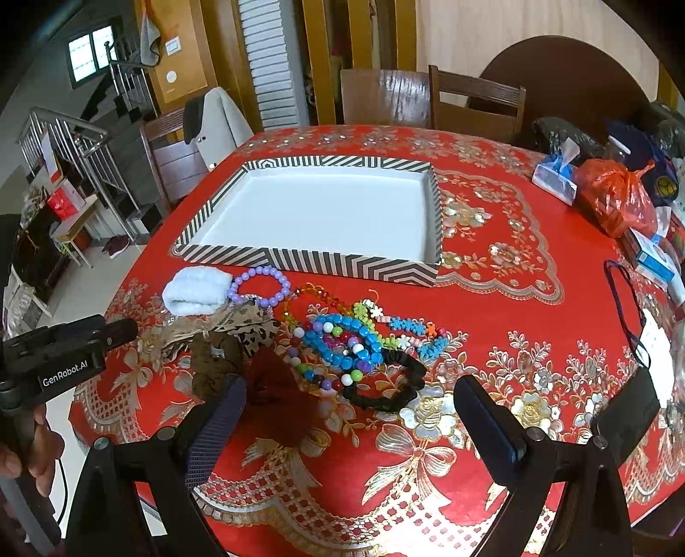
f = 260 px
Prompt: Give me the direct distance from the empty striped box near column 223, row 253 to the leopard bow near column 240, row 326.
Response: My estimate is 109 millimetres.

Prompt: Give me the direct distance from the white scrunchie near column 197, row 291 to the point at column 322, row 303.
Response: My estimate is 134 millimetres.

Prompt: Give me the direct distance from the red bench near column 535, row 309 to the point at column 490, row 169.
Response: My estimate is 340 millimetres.

